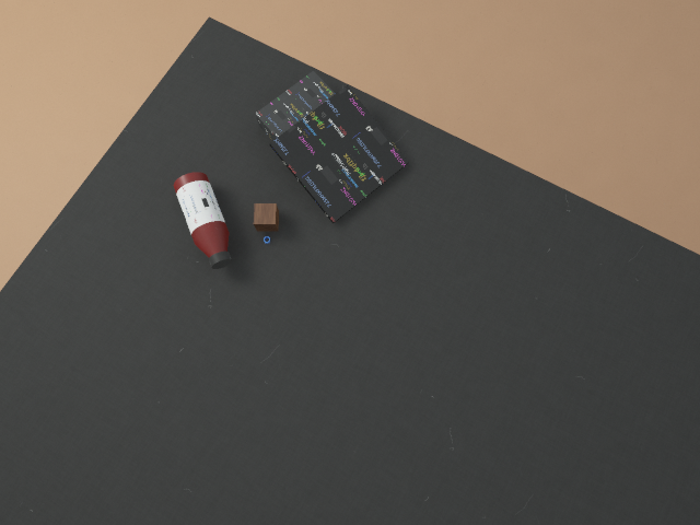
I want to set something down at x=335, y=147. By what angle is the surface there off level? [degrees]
15°

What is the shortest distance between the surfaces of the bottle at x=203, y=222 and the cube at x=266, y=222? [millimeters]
38 millimeters

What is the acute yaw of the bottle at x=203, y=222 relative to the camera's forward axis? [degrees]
22°

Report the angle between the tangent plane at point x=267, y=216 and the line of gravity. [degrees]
90°

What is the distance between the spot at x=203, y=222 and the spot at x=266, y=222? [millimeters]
87 millimeters

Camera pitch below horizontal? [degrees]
74°

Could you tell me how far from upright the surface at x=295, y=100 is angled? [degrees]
90°

